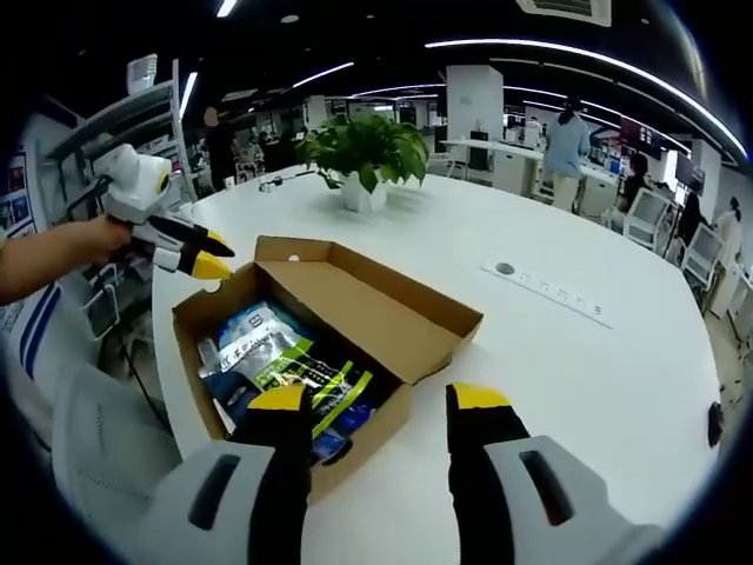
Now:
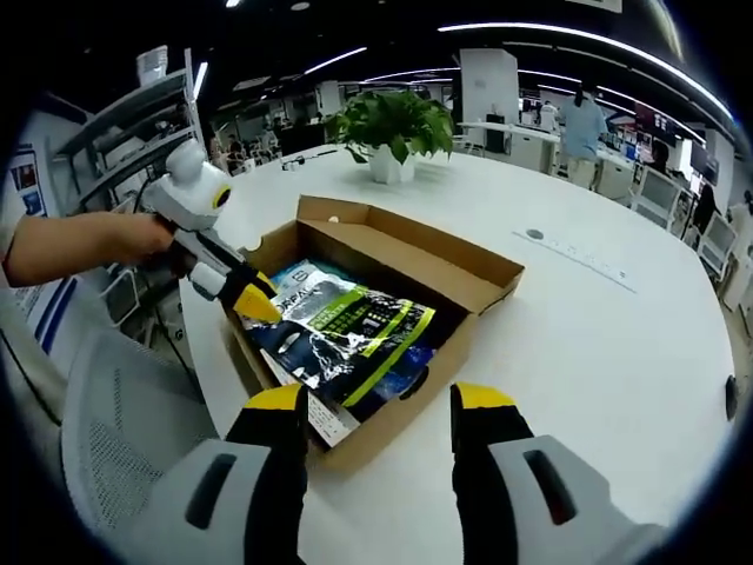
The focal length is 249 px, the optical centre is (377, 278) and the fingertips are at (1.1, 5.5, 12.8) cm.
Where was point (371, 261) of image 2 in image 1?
[316, 317]
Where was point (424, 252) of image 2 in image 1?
[382, 295]
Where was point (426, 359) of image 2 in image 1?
[361, 422]
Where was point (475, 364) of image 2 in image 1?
[420, 421]
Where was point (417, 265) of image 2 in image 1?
[369, 315]
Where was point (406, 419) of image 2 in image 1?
[345, 472]
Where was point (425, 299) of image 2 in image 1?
[364, 362]
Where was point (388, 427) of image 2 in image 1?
[326, 481]
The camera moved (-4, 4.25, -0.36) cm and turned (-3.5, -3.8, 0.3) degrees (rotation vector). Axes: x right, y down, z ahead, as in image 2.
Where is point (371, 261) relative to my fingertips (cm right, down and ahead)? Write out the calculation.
In image 1: (316, 317)
Lens distortion: small
Corrected for the turn = (316, 317) rotated by (3.5, 3.8, -0.3) degrees = (334, 301)
Parallax in y = 301 − 261 = 40 px
Pixels from centre = 301 − 278 = 23 px
Depth = (focal length × move down − pixels from centre × move ahead) / parallax = (249 × 4.25 − 23 × (-0.36)) / 40 = (1058.25 − (-8.28)) / 40 = 1066.53 / 40 = 26.7 cm
Right of the camera = (x − centre x) × depth / focal length = (371 − 377) × 26.7 / 249 = -0.6 cm
Down from the camera = (y − centre y) × depth / focal length = (261 − 278) × 26.7 / 249 = -1.8 cm
From the fingertips = (right, down, depth) − fingertips = (-0.6, -1.8, 26.7) − (1.1, 5.5, 12.8) = (-1.7, -7.3, 13.9) cm
Would closing now pinch that exact spot? no
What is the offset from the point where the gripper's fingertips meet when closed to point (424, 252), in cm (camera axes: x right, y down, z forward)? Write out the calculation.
In image 1: (382, 295)
Lens distortion: small
Corrected for the turn = (382, 295) rotated by (3.5, 3.8, -0.3) degrees = (399, 280)
Parallax in y = 280 − 252 = 28 px
Pixels from centre = 280 − 278 = 2 px
Depth = (focal length × move down − pixels from centre × move ahead) / parallax = (249 × 4.25 − 2 × (-0.36)) / 28 = (1058.25 − (-0.72)) / 28 = 1058.97 / 28 = 37.8 cm
Right of the camera = (x − centre x) × depth / focal length = (424 − 377) × 37.8 / 249 = 7.1 cm
Down from the camera = (y − centre y) × depth / focal length = (252 − 278) × 37.8 / 249 = -3.9 cm
From the fingertips = (right, down, depth) − fingertips = (7.1, -3.9, 37.8) − (1.1, 5.5, 12.8) = (6.0, -9.4, 25.0) cm
Would closing now pinch that exact spot? no
